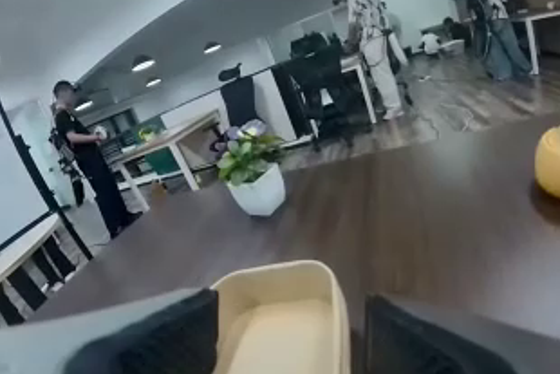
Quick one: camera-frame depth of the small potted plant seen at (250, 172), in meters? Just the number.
0.409
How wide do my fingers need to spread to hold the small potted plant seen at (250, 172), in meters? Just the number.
0.094
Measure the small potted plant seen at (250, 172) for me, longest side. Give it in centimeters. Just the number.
14.2
